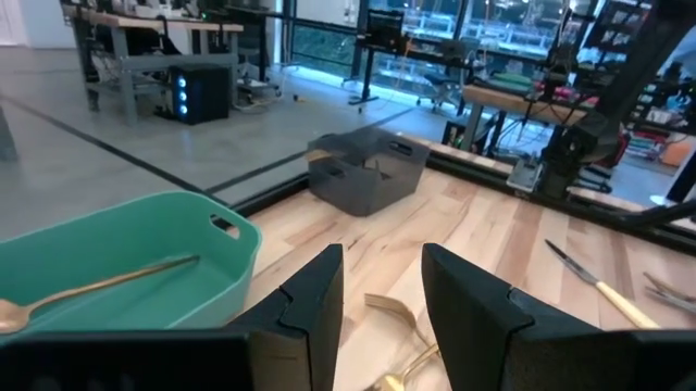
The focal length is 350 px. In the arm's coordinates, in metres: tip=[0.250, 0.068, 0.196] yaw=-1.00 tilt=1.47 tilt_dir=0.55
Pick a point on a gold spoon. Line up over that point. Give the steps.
Gold spoon: pixel (20, 316)
Where the gripper would land: below the picture
Offset right in the picture ≈ -0.212 m
Offset up in the picture ≈ 0.086 m
Picture right, in the arm's axes = (cos(yaw), sin(yaw)) = (cos(-1.00), sin(-1.00)) = (0.540, -0.841)
Picture up, in the arm's axes = (-sin(yaw), cos(yaw)) = (0.841, 0.540)
Move = offset right × picture right + offset up × picture up = -0.212 × (0.540, -0.841) + 0.086 × (0.841, 0.540) = (-0.042, 0.225) m
Goal = tip + move = (0.250, 0.068) + (-0.042, 0.225) = (0.208, 0.293) m
Distance to move = √((-0.042)² + 0.225²) = 0.229 m
Lined up to begin with (within 0.02 m)? 0.229 ≥ 0.02, so no
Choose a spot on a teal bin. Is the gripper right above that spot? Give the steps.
Teal bin: pixel (156, 229)
Where the gripper would land: below the picture
Offset right in the picture ≈ -0.197 m
Offset up in the picture ≈ 0.235 m
Picture right, in the arm's axes = (cos(yaw), sin(yaw)) = (cos(-1.00), sin(-1.00)) = (0.540, -0.841)
Picture up, in the arm's axes = (-sin(yaw), cos(yaw)) = (0.841, 0.540)
Move = offset right × picture right + offset up × picture up = -0.197 × (0.540, -0.841) + 0.235 × (0.841, 0.540) = (0.091, 0.293) m
Goal = tip + move = (0.250, 0.068) + (0.091, 0.293) = (0.341, 0.361) m
Distance to move = √(0.091² + 0.293²) = 0.307 m
Lined up (within 0.02 m)? 0.307 ≥ 0.02, so no
